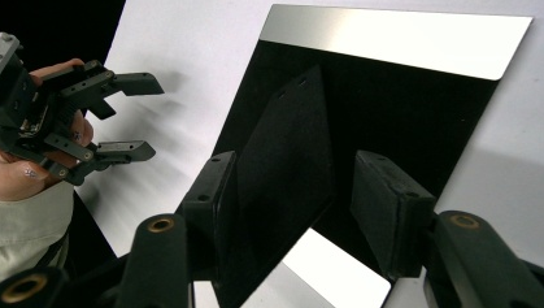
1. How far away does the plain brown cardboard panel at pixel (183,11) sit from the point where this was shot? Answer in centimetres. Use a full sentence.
I don't see the plain brown cardboard panel anywhere in the frame.
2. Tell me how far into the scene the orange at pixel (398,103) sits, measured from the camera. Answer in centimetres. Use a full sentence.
The camera can't see the orange from here.
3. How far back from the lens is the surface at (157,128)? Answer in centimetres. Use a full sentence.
By my estimate, the surface at (157,128) is 29.9 cm from the camera.
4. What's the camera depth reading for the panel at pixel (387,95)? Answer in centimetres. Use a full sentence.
The panel at pixel (387,95) has a depth from the camera of 15.2 cm.
